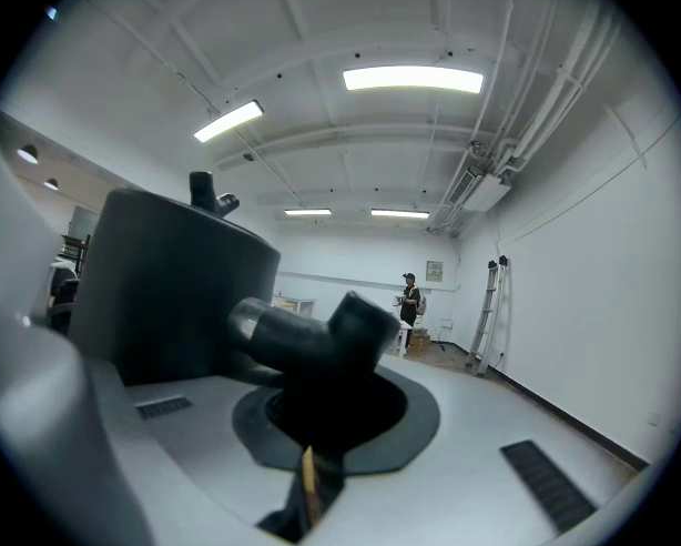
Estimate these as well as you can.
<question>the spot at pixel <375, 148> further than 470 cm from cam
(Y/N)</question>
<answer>N</answer>
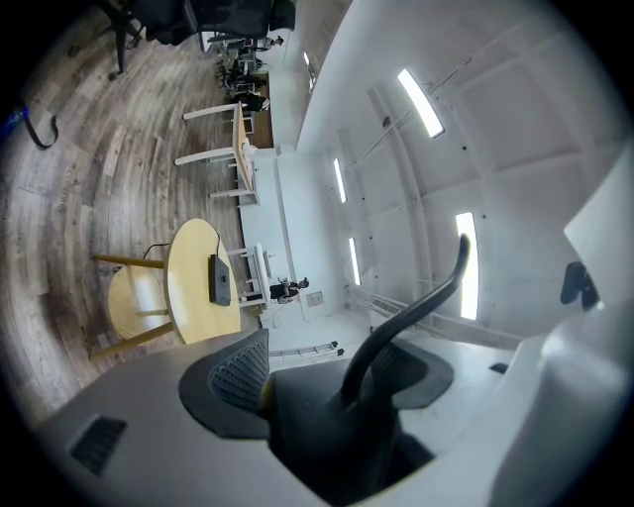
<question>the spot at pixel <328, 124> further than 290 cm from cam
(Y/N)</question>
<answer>Y</answer>
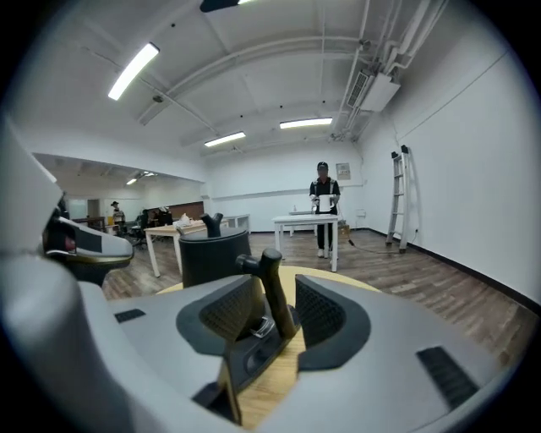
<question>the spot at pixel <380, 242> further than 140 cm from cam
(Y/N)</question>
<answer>Y</answer>
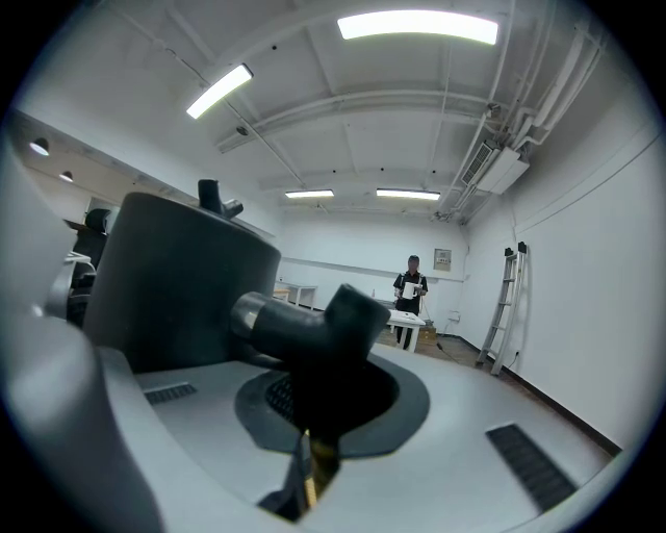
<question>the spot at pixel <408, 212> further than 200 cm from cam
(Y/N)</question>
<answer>Y</answer>
